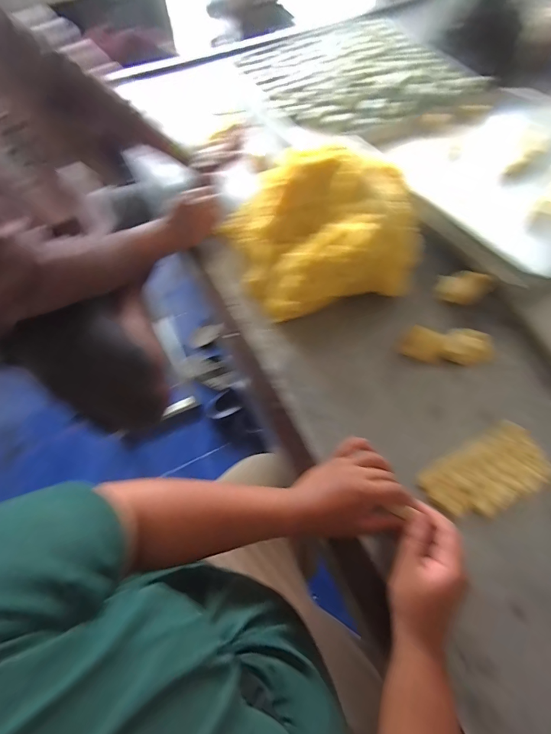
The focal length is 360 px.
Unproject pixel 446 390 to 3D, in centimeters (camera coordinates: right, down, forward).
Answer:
(25.8, 3.6, 55.1)

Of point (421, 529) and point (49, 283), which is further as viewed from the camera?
point (49, 283)

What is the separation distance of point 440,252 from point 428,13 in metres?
0.908

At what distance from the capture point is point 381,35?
1.008 meters

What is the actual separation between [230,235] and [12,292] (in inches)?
13.92

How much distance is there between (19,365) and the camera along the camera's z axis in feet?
2.578

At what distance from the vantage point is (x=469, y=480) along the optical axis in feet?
1.580

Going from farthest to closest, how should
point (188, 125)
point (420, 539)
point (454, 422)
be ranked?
point (188, 125) > point (454, 422) > point (420, 539)

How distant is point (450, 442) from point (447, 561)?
17.1 centimetres

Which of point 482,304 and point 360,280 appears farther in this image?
point 482,304

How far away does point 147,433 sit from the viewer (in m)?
1.273

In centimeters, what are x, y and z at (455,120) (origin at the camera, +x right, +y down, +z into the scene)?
(40.7, -55.7, 82.4)

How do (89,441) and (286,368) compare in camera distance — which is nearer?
(286,368)

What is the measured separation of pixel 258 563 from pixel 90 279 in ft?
1.695

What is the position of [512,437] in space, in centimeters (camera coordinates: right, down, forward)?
(32.8, 9.8, 50.5)

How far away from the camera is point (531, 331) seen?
1.940ft

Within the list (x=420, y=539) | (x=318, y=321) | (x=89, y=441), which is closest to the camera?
(x=420, y=539)

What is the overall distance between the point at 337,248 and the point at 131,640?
0.461m

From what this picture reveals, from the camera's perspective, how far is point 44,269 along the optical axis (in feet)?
1.710

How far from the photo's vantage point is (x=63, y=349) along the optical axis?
756 mm

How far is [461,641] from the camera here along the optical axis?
1.368ft

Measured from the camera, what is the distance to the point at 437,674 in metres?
0.346

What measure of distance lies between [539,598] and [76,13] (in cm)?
200.7
